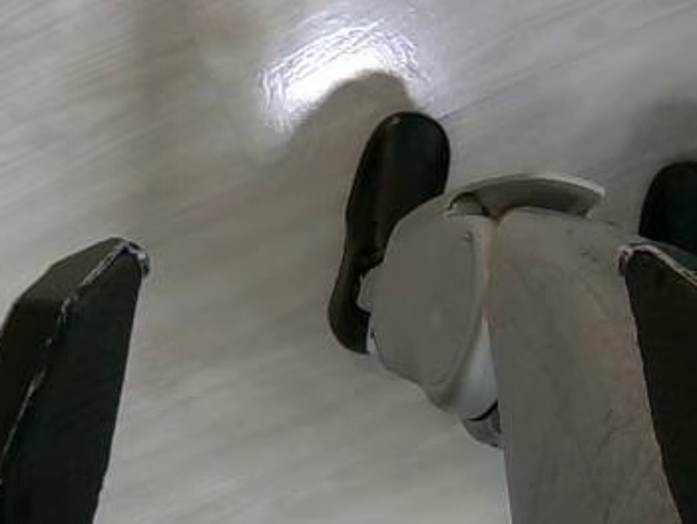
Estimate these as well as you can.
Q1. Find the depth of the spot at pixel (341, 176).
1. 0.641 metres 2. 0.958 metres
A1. 1

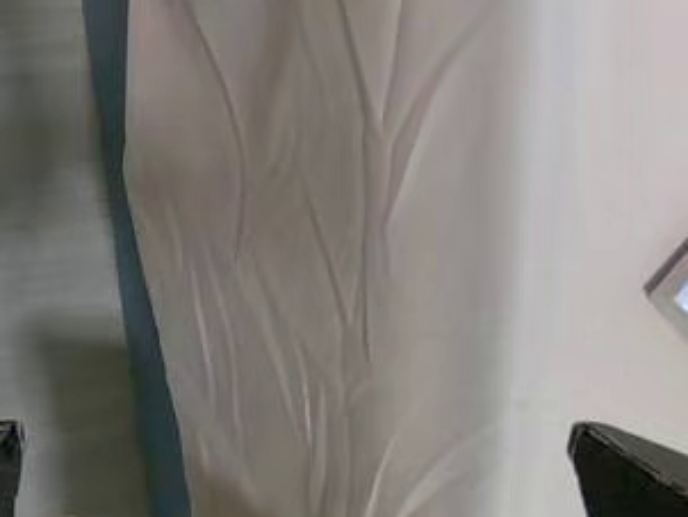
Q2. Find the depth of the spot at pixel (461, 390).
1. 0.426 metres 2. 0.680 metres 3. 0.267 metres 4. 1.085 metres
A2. 3

